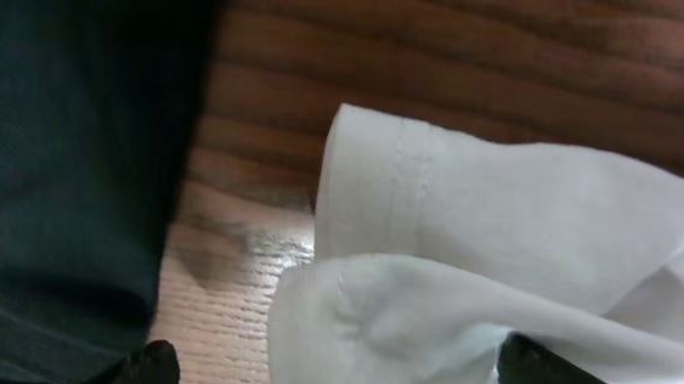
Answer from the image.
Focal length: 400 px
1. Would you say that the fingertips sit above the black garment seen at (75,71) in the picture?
no
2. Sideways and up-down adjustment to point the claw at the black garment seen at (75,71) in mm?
left 59 mm, up 63 mm
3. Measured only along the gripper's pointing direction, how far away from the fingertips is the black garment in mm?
24 mm
